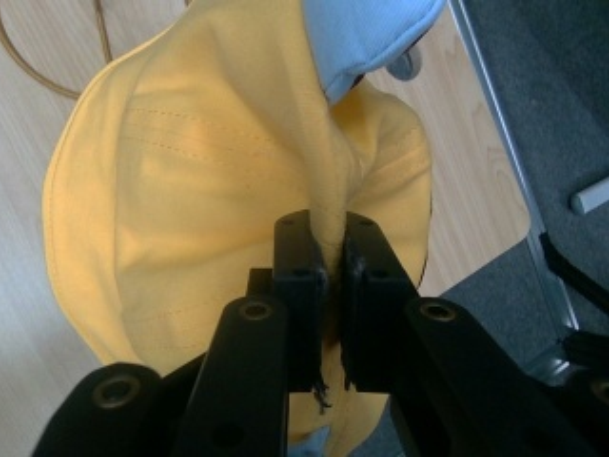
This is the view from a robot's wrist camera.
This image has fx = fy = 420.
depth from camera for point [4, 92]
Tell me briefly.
0.315 metres, roughly.

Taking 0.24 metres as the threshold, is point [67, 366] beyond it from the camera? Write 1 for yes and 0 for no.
1

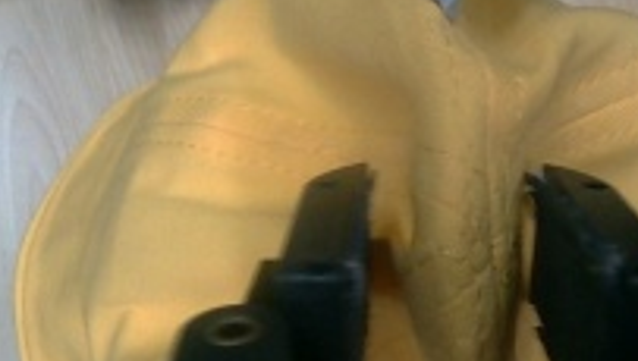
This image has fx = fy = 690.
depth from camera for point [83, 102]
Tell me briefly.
0.374 metres, roughly.

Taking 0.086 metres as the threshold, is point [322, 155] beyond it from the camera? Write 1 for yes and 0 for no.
1

